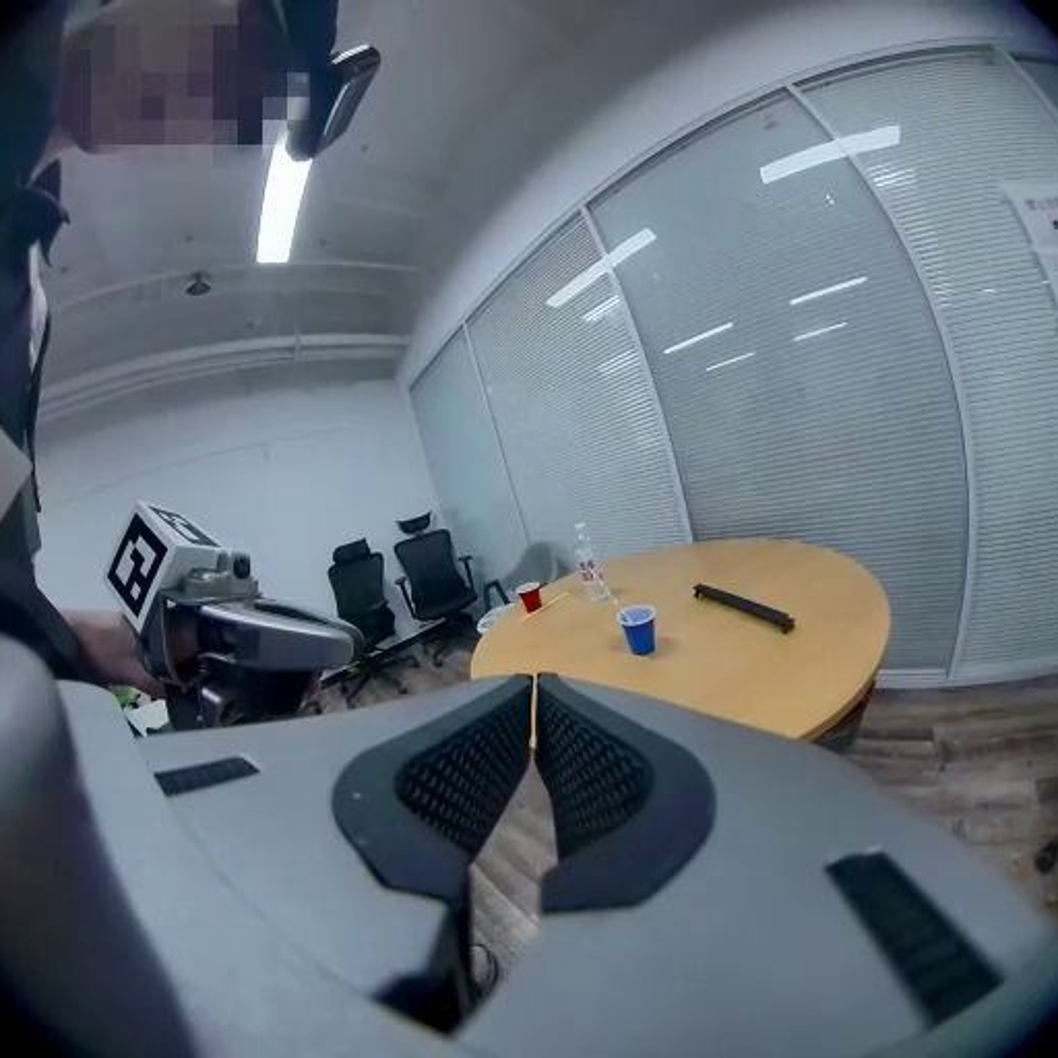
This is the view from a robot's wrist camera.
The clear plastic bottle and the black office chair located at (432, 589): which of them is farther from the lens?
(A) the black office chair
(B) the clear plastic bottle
(A)
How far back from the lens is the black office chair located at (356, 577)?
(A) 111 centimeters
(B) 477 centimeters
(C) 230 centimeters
(C)
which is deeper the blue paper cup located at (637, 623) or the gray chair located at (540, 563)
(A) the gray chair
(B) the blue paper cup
(A)
